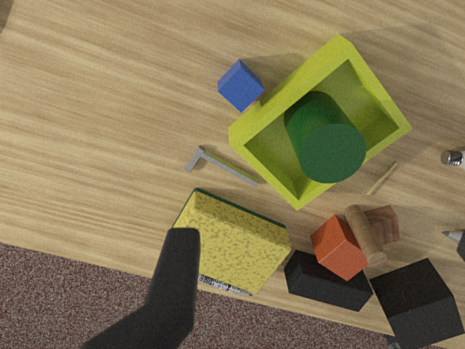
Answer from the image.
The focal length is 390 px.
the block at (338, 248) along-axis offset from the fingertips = 20.2cm.
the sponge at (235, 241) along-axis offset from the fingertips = 20.1cm.
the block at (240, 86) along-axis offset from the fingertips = 21.4cm.
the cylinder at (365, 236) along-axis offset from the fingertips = 19.3cm.
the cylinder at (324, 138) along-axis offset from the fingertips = 16.6cm.
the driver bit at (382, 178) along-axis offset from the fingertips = 24.1cm.
